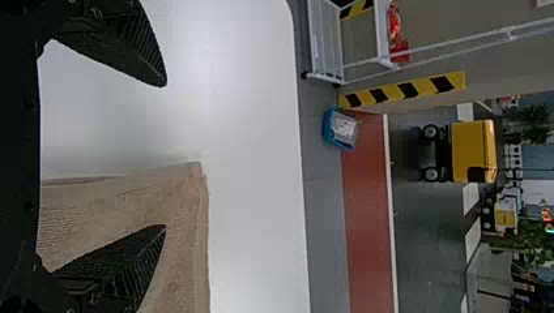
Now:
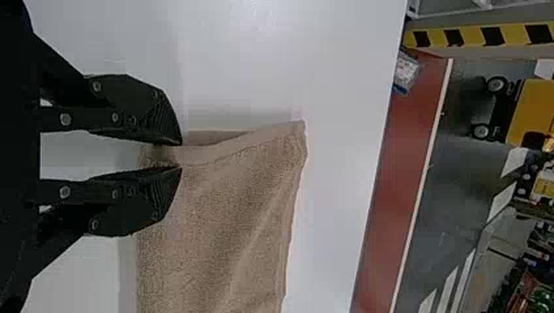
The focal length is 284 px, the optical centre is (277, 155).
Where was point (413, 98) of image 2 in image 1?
[359, 152]
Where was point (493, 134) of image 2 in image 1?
[442, 175]
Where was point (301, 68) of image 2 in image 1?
[195, 110]
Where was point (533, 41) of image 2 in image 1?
[439, 89]
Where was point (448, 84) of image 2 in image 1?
[389, 136]
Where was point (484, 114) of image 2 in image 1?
[428, 158]
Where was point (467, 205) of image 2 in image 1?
[442, 248]
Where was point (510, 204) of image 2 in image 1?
[482, 240]
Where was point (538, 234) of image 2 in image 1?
[518, 266]
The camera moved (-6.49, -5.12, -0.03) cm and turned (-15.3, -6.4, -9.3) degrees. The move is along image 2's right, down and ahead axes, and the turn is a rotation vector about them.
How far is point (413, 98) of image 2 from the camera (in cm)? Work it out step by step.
In image 1: (359, 152)
Lens distortion: small
With the camera's turn undone = (359, 152) rotated by (15.3, 6.4, 9.3) degrees = (404, 90)
Disparity in x = 404 − 413 = -9 px, too small to triangulate
Depth by eye ≈ 220.1 cm
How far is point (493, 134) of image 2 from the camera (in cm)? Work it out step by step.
In image 1: (442, 175)
Lens distortion: small
With the camera's turn undone = (442, 175) rotated by (15.3, 6.4, 9.3) degrees = (489, 129)
Disparity in y = 129 − 134 = -5 px, too small to triangulate
Depth by eye ≈ 319.5 cm
